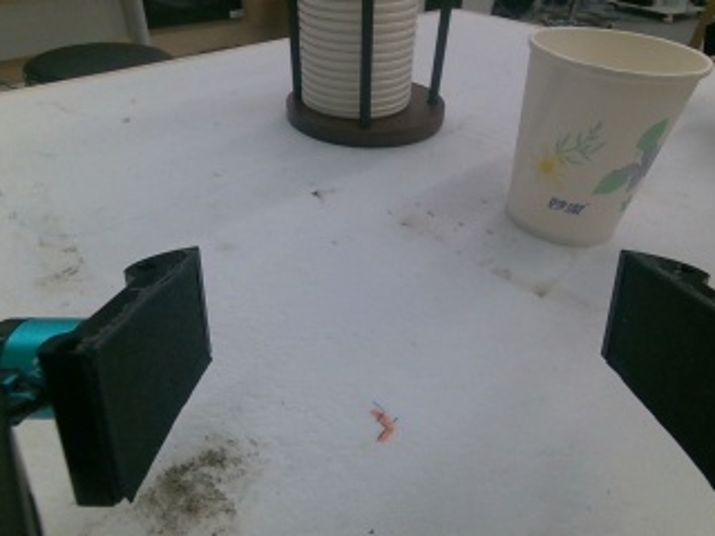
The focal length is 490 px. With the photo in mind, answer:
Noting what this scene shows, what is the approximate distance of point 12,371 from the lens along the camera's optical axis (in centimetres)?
7.2

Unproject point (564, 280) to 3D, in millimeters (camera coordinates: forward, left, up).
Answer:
(205, -88, -5)

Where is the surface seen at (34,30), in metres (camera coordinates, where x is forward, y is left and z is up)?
(1.505, 1.003, 0.740)

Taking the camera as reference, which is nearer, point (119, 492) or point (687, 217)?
point (119, 492)

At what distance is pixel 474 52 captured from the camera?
19.47 inches

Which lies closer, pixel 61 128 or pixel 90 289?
pixel 90 289

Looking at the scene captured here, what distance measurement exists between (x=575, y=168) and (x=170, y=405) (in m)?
0.182

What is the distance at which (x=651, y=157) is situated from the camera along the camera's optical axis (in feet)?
0.654

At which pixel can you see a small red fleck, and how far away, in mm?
(385,425), 146 mm

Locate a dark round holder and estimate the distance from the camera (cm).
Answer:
(367, 119), 29.1 cm

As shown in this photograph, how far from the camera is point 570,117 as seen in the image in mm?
189

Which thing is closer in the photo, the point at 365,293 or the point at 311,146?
the point at 365,293

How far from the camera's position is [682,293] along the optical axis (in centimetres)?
7.8

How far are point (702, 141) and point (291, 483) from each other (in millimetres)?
363

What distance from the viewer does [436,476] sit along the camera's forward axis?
13.3 cm

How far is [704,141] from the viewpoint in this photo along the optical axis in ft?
1.103

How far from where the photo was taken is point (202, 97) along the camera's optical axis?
0.353 m

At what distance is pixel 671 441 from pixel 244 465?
128 mm

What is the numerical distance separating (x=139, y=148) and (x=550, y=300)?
0.238 metres
